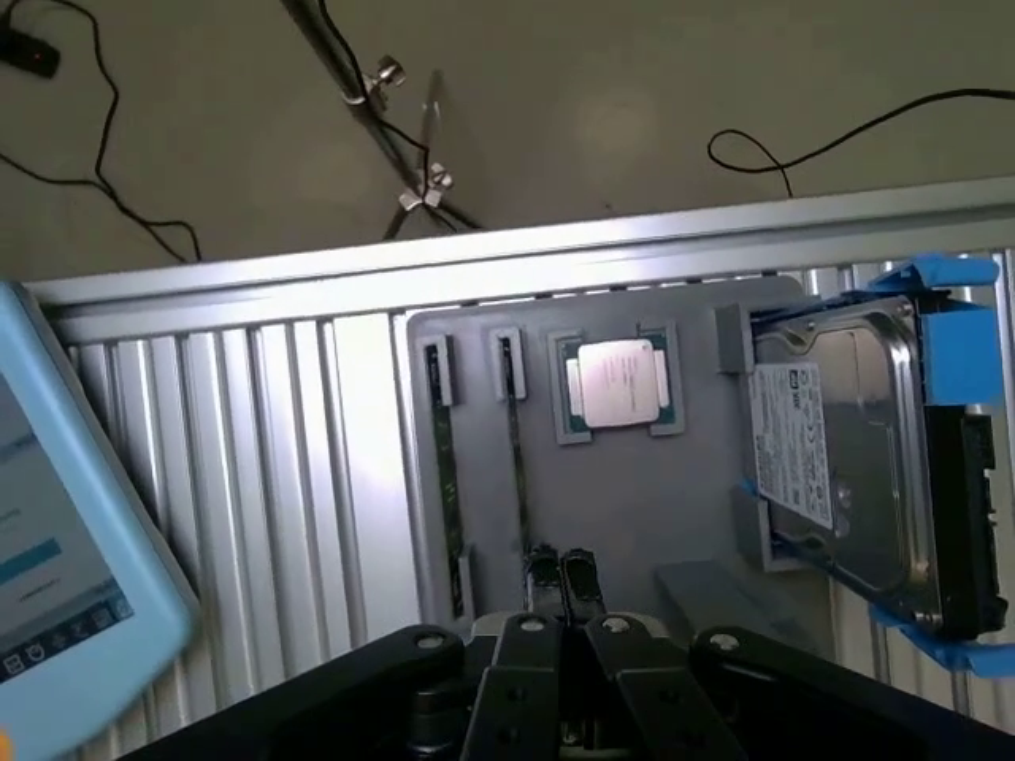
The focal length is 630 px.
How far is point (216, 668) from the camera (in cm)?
33.6
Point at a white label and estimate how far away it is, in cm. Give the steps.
Pixel: (787, 416)
Endpoints: (783, 364), (795, 511)
Size in pixels = √((795 - 783)² + (511 - 364)²) = 147 px
True size ≈ 6.1 cm
Depth = focal length × true size / size in pixels = 630 × 6.1 / 147 = 26.1 cm
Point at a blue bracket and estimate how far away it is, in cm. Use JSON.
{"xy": [953, 657], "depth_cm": 17.2}
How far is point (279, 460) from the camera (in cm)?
33.4
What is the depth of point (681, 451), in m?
0.32
